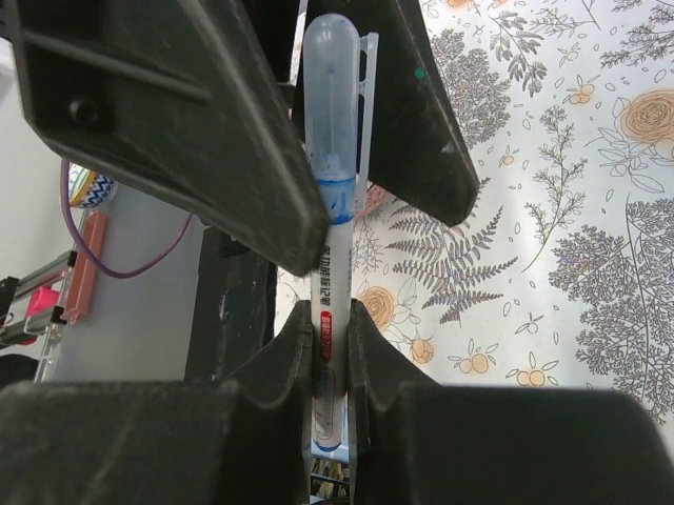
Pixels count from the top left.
Question: How far back from the lens is the surface at [600, 368]? [centimeters]
Answer: 23.7

Question: How far back from the lens is the surface at [162, 178]? [centimeters]
Answer: 9.3

Question: How far back from the lens is the surface at [149, 97]? [centimeters]
Answer: 8.9

Question: How far back from the lens is the surface at [87, 19]? [centimeters]
Answer: 9.1

